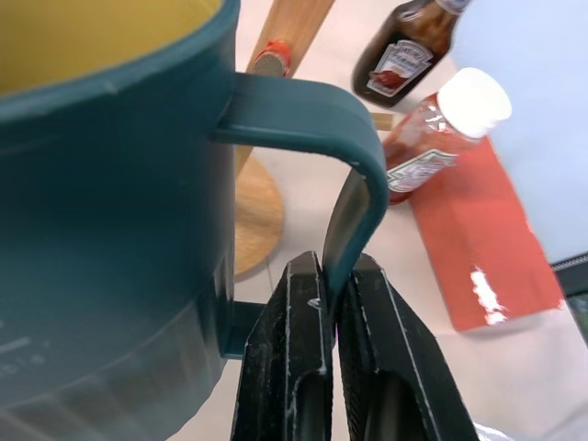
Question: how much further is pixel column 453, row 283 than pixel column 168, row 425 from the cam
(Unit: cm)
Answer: 21.1

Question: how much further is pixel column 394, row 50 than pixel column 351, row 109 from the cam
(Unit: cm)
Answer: 29.1

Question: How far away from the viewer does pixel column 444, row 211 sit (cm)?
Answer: 33.6

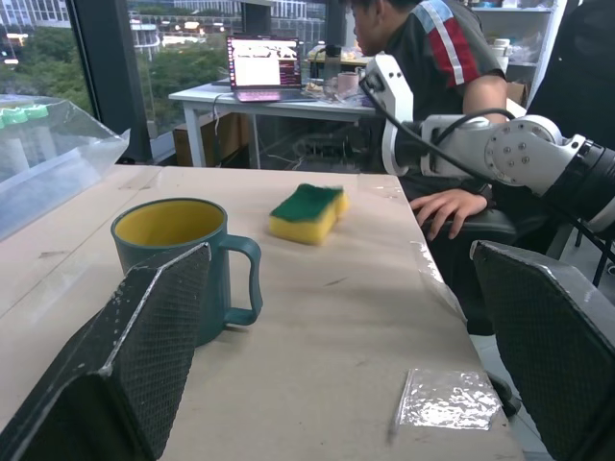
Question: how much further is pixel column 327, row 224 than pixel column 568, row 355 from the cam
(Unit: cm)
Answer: 37.7

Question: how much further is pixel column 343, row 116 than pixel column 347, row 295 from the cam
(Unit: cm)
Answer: 86.3

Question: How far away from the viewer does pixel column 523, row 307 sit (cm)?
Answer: 7.6

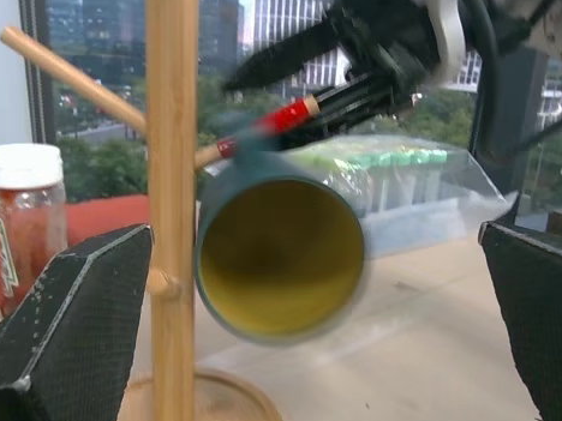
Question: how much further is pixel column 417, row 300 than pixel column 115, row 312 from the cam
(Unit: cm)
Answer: 38.3

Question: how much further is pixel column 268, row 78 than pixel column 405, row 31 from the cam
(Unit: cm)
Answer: 4.0

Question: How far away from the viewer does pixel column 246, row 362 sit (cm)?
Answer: 34.9

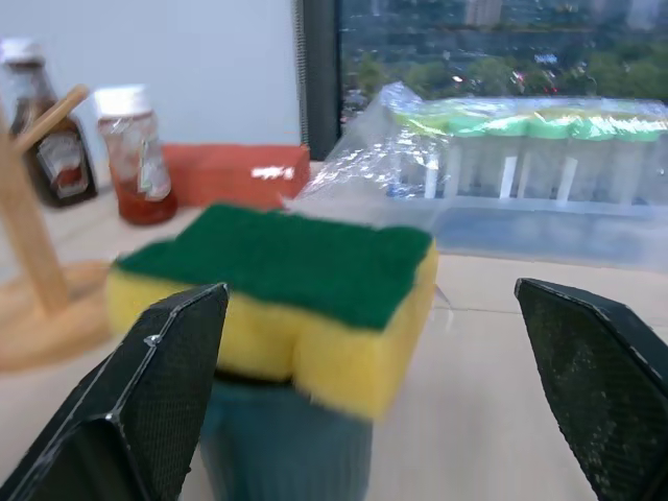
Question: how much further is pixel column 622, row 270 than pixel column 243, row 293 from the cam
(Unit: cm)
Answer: 21.7

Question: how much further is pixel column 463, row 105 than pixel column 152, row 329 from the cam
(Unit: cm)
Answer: 30.3

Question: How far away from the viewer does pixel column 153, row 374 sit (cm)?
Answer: 6.3

